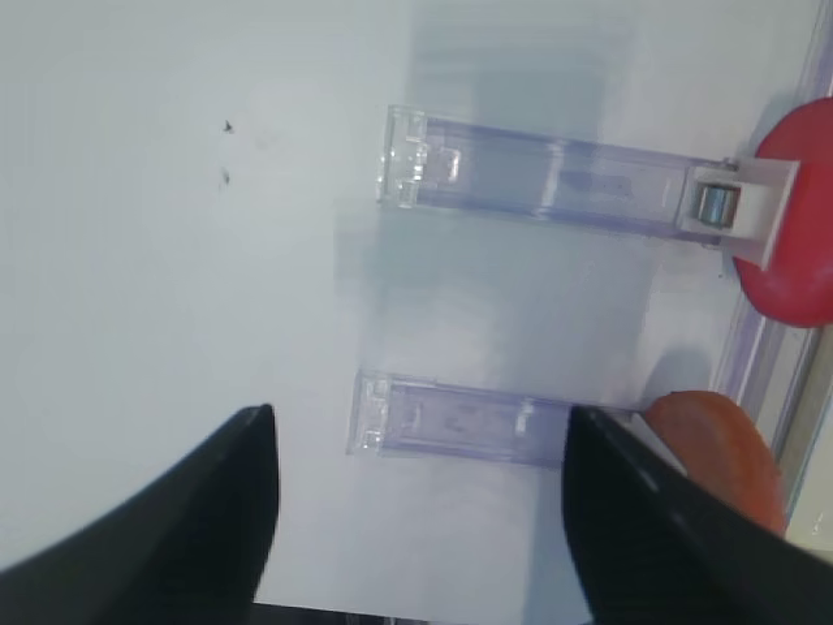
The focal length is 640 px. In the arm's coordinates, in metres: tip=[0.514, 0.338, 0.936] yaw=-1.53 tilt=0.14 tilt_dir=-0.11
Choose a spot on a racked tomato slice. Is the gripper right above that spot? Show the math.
Racked tomato slice: pixel (801, 222)
Where the gripper would land: (409, 263)
Gap right in the picture ≈ 0.132 m
Gap up in the picture ≈ 0.024 m
Picture right, in the arm's axes = (cos(yaw), sin(yaw)) = (cos(-1.53), sin(-1.53)) = (0.041, -0.999)
Picture up, in the arm's axes = (-sin(yaw), cos(yaw)) = (0.999, 0.041)
Move = gap right * picture right + gap up * picture up = 0.132 * (0.041, -0.999) + 0.024 * (0.999, 0.041) = (0.029, -0.131) m
New position = tip + move = (0.514, 0.338) + (0.029, -0.131) = (0.543, 0.207) m
Length of the move = sqrt(0.029^2 + (-0.131)^2) = 0.134 m
Lined up (within 0.02 m)? 0.134 >= 0.02, so no
